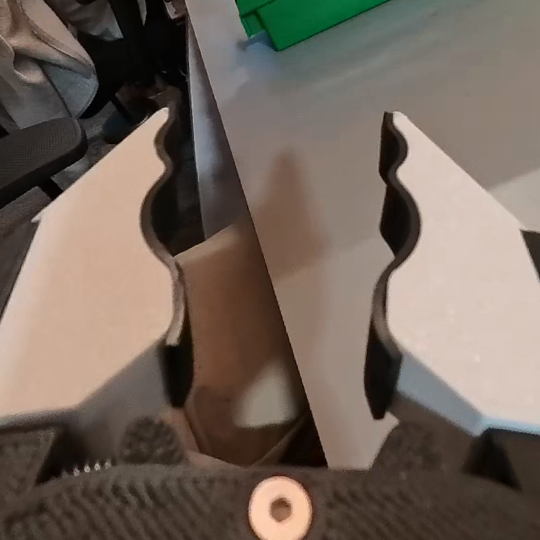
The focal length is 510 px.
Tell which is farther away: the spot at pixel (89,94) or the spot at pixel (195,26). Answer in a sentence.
I think the spot at pixel (89,94).
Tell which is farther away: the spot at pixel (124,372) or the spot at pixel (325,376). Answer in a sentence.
I think the spot at pixel (325,376).
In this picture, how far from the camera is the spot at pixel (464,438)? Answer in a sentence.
That's 7.1 centimeters.
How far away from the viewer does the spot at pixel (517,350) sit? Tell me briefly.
Around 7.3 centimeters.
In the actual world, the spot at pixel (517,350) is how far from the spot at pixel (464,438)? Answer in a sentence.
My estimate is 1.4 centimeters.
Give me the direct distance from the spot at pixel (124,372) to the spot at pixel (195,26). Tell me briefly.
approx 55.5 centimeters
